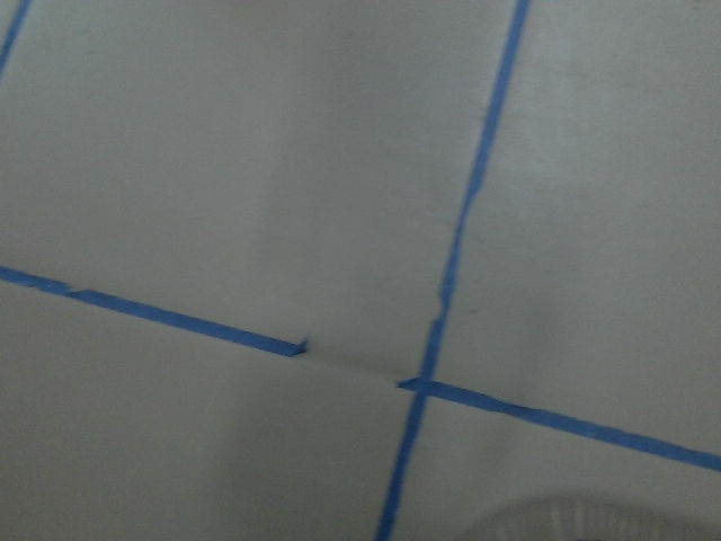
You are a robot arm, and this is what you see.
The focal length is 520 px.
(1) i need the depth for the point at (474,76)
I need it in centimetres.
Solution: 38.9 cm
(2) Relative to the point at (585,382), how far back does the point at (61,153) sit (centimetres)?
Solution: 6.3 cm
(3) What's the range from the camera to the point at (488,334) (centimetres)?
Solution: 35.4 cm
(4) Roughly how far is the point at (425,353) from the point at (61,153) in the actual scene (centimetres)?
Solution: 31.9 cm
